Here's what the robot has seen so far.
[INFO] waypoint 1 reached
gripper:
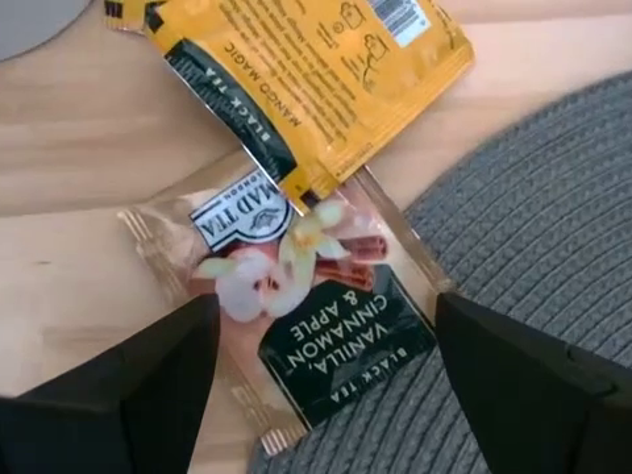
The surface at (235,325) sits 11.4 cm from the camera.
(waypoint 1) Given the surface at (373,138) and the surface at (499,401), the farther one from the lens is the surface at (373,138).
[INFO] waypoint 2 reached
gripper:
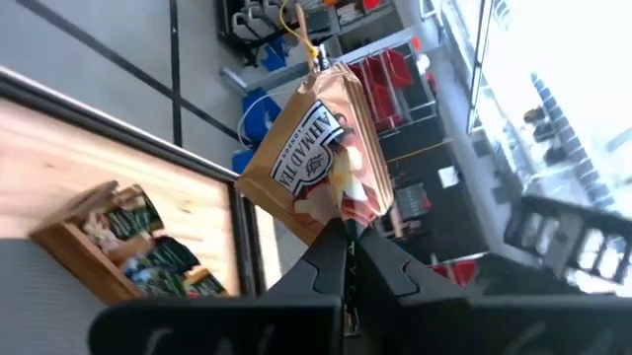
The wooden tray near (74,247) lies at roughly 34.2 cm from the camera.
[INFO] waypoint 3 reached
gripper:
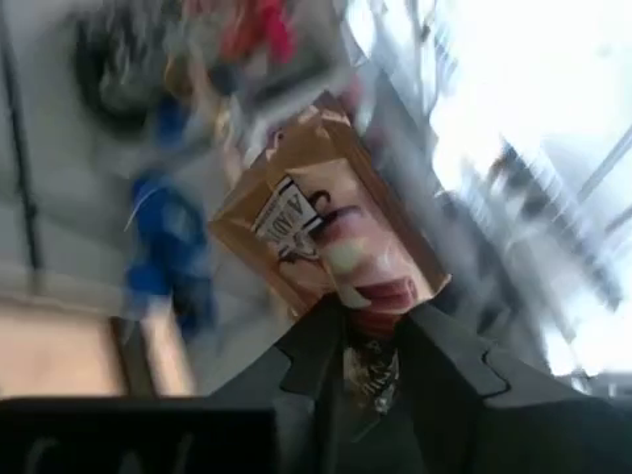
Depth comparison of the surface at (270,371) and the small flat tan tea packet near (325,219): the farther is the small flat tan tea packet near (325,219).
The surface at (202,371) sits 254.8 cm from the camera.
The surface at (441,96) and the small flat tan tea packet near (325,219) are 425.4 cm apart.
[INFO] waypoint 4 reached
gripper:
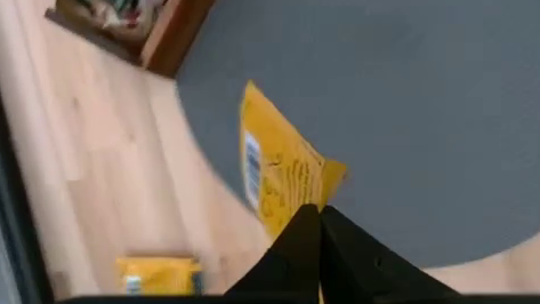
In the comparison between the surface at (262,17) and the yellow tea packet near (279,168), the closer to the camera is the yellow tea packet near (279,168).
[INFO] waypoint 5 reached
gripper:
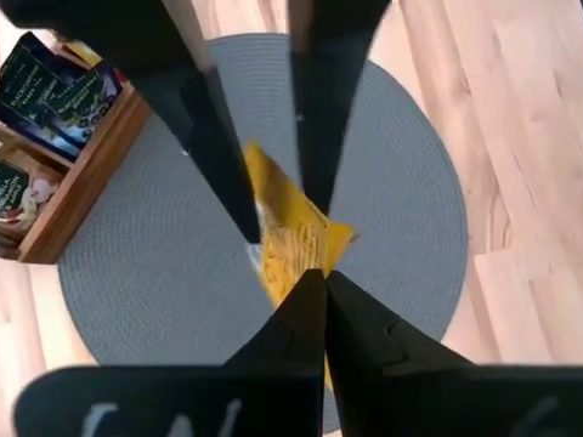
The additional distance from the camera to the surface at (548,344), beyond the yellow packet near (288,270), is 23.6 cm.
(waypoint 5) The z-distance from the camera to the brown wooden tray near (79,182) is 31.3 cm.
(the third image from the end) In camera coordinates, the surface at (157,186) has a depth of 277.9 cm.
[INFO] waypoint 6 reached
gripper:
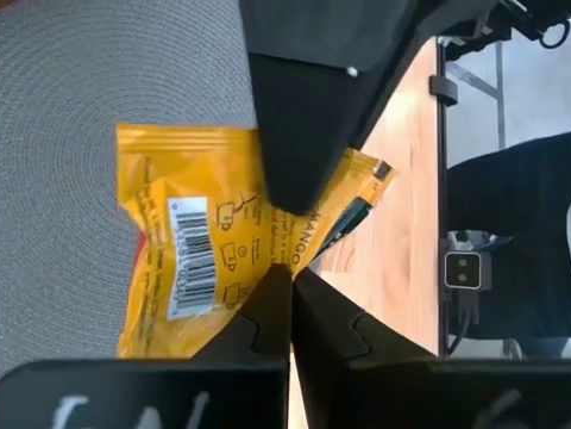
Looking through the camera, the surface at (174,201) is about 9.8 cm away.
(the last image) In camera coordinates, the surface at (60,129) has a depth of 26.3 cm.
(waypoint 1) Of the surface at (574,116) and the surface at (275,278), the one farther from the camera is the surface at (574,116).
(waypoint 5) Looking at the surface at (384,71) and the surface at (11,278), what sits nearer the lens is the surface at (11,278).
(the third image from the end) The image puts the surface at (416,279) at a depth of 6.2 cm.
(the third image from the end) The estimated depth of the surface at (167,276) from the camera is 30.9 cm.
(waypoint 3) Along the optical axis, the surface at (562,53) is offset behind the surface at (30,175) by 93.2 cm.
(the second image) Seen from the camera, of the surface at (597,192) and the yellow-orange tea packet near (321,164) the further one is the surface at (597,192).
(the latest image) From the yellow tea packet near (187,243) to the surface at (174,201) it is 1.2 cm.
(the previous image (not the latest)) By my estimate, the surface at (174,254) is 34.9 cm from the camera.
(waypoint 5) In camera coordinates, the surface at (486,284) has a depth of 36.7 cm.
